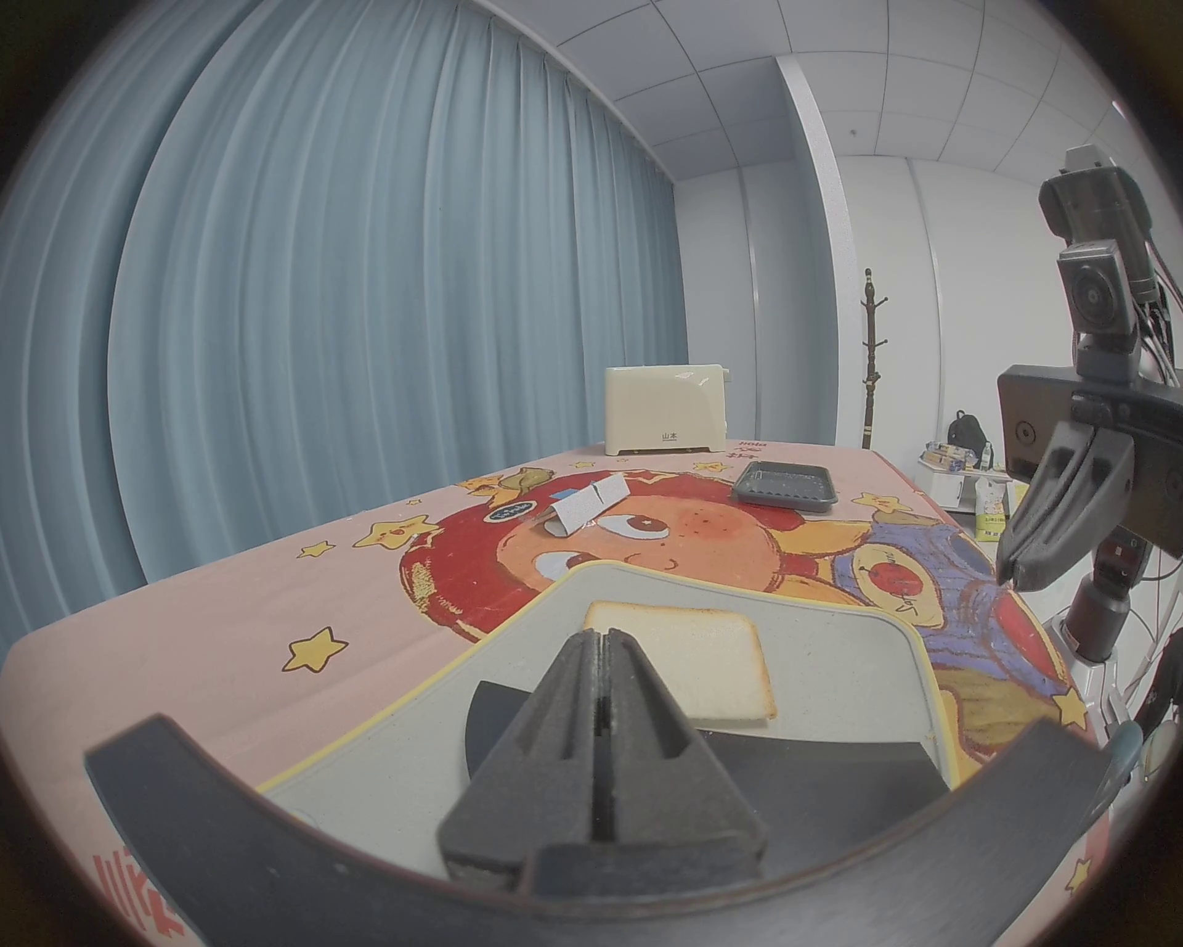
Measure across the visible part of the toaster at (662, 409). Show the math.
Physical size ≈ 21.7 cm
Edges: (605, 411), (724, 407)
Size in the image = √((724 − 605)² + (411 − 407)²) = 119 px
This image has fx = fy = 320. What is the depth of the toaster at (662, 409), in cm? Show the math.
Distance = focal length × physical size / size in the image = 320 × 21.7 / 119 = 58.4 cm
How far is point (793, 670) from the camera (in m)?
0.106
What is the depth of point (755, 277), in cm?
219.2
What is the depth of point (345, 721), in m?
0.087
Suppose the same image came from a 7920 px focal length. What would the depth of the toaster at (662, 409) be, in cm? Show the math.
Distance = focal length × physical size / size in the image = 7920 × 21.7 / 119 = 1444.2 cm
